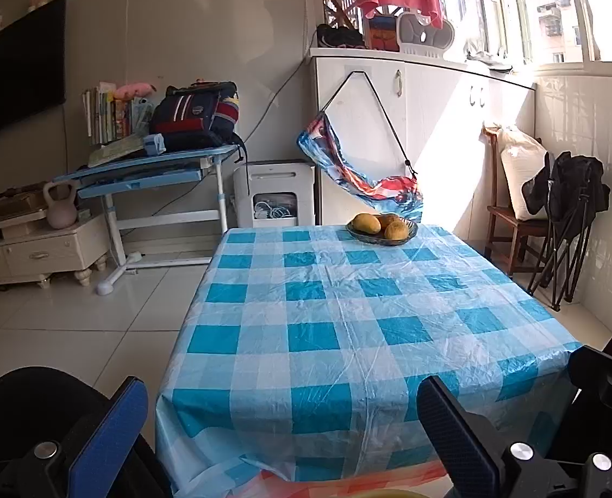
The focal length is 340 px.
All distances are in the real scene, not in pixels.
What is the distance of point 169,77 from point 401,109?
114.0 cm

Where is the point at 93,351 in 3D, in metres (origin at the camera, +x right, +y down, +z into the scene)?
(-0.741, 0.344, 0.961)

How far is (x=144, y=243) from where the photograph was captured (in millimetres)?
1712

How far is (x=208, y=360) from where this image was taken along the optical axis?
0.323 metres

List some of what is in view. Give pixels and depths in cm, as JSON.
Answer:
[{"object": "desk", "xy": [152, 172], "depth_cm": 122.9}, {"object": "blue checked cloth", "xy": [337, 324], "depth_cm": 38.6}]

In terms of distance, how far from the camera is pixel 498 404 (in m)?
0.294

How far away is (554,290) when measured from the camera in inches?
44.16

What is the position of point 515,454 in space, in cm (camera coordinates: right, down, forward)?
(5.3, 4.8, 5.9)

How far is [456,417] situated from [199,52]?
1.791 meters

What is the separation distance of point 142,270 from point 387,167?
129.9cm

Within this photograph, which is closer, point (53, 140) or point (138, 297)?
point (138, 297)

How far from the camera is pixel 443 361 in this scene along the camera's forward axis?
1.032 feet

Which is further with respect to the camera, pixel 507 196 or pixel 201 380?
pixel 507 196

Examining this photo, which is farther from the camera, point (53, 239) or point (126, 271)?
point (126, 271)

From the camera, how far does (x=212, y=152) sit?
3.665 feet

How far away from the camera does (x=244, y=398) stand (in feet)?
0.910

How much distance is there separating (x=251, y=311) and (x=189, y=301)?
3.199ft

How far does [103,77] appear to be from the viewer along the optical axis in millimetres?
1396
